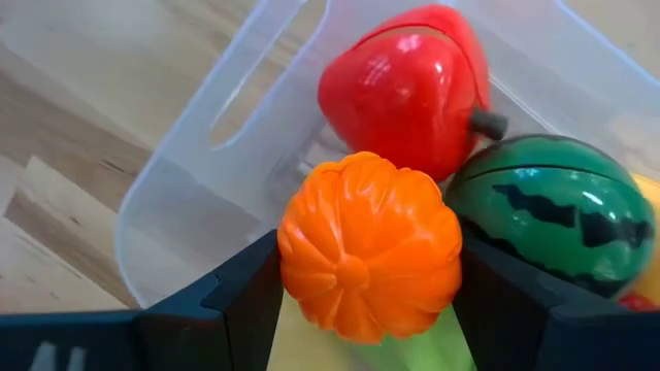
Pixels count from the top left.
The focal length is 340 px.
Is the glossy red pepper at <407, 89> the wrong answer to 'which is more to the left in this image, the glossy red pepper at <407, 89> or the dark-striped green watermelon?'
no
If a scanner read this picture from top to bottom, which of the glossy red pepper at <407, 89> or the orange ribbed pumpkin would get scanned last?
the orange ribbed pumpkin
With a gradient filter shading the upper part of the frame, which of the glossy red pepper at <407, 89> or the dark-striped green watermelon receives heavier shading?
the glossy red pepper
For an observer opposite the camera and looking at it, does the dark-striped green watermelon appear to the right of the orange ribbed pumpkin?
no
